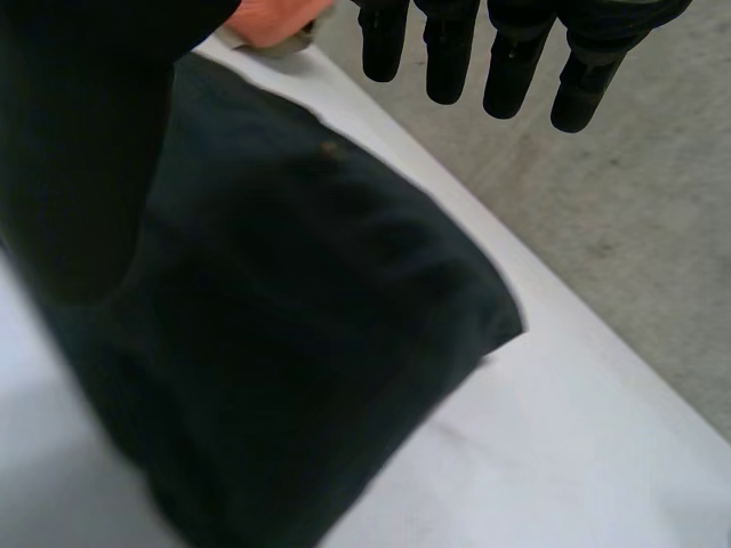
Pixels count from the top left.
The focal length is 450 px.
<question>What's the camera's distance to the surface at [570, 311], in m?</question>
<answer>0.573 m.</answer>
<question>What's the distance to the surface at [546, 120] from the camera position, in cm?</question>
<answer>66.2 cm.</answer>
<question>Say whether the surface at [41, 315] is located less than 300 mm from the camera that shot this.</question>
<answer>Yes.</answer>
